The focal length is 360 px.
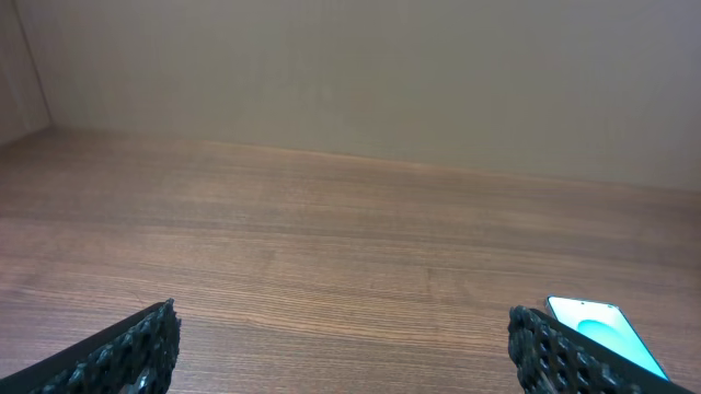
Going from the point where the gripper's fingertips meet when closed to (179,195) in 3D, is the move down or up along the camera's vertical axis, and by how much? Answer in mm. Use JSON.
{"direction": "up", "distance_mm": 38}

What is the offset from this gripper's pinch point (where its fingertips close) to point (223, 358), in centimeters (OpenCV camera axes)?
(-9.6, 8.9, 17.5)

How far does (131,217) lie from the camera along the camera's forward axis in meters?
0.421

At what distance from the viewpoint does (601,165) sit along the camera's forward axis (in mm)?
612

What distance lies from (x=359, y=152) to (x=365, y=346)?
393 millimetres

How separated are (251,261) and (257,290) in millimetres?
44

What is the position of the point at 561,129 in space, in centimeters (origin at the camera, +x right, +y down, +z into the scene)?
(34.9, -11.5, 58.6)

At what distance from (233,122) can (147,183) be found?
185 millimetres

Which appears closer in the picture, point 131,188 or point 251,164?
point 131,188

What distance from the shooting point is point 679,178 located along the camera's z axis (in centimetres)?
61.8

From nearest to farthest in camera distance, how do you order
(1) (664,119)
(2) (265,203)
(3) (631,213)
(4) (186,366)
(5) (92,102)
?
1. (4) (186,366)
2. (2) (265,203)
3. (3) (631,213)
4. (1) (664,119)
5. (5) (92,102)

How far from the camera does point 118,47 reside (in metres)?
0.573

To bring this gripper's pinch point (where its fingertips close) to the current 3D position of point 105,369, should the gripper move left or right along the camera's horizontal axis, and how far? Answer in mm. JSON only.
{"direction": "left", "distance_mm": 47}

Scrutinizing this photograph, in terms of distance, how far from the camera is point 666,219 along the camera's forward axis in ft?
1.725

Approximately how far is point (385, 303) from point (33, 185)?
1.592 feet

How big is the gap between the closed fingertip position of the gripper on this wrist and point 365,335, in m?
0.219

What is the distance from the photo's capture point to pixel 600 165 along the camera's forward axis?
61.3 cm

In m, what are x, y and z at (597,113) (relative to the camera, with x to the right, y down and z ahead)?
(0.398, -0.138, 0.569)

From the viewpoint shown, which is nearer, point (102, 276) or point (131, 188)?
point (102, 276)

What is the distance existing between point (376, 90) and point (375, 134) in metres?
0.074

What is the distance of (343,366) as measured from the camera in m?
0.272

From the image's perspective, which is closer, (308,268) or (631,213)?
(308,268)

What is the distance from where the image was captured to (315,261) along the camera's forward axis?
37.7 centimetres

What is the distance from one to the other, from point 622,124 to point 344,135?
458mm

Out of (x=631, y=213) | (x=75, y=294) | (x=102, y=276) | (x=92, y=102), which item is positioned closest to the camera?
(x=75, y=294)

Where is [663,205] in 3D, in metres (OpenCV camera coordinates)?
(0.502, 0.011, 0.566)

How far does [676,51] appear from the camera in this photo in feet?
1.705
